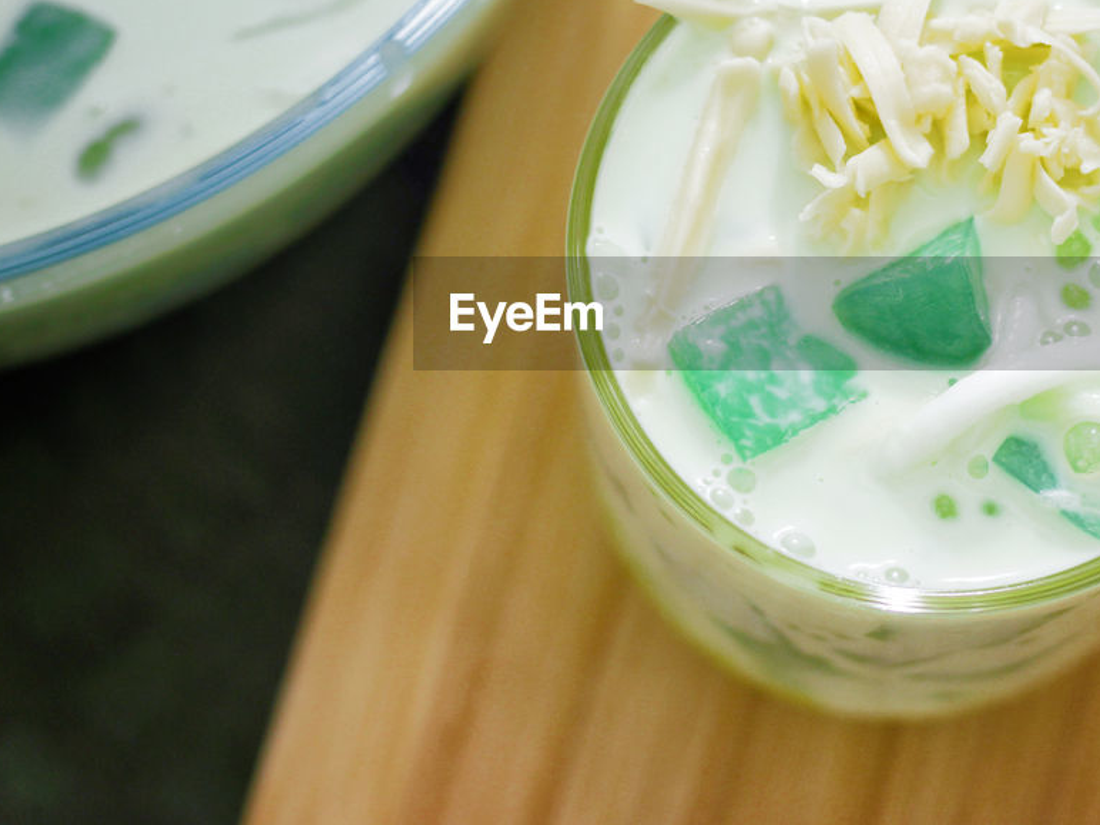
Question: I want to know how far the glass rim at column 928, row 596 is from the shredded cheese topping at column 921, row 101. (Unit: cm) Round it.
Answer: 5 cm

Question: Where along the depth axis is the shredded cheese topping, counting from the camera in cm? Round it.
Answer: 26 cm

